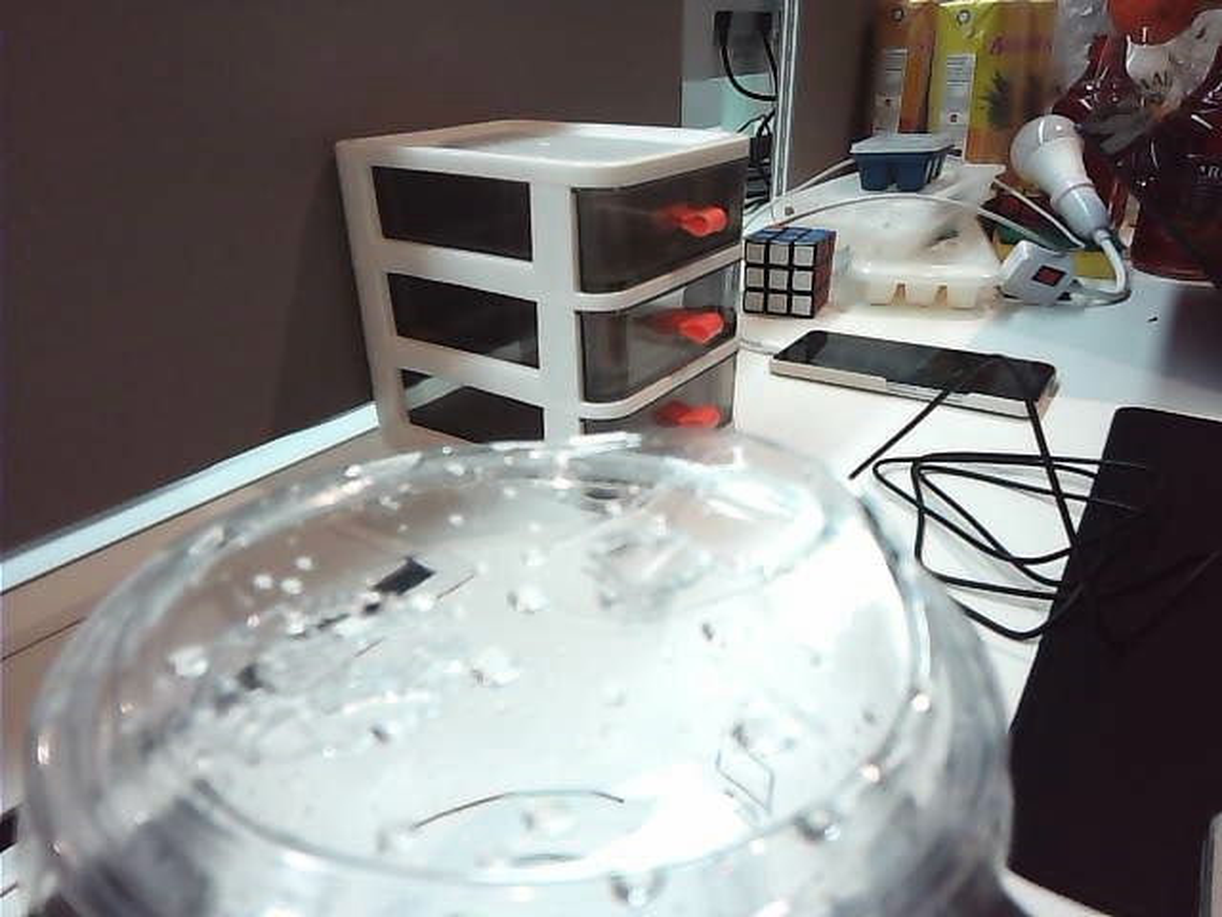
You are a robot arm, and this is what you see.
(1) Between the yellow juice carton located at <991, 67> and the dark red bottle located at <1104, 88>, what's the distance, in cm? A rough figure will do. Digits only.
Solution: 15
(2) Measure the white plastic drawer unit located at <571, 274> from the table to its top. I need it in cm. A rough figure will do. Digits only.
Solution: 16
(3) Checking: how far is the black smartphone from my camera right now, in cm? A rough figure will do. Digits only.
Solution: 52
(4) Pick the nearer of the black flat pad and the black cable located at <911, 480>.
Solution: black flat pad
